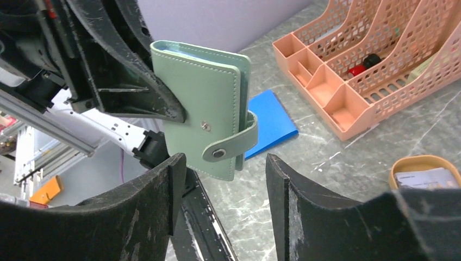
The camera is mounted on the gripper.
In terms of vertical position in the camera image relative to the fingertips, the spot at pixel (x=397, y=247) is further down.
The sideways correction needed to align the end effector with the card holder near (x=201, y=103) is 2 centimetres to the left.
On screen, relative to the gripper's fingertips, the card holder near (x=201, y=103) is higher.
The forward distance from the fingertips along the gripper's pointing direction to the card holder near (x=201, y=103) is 4 centimetres.
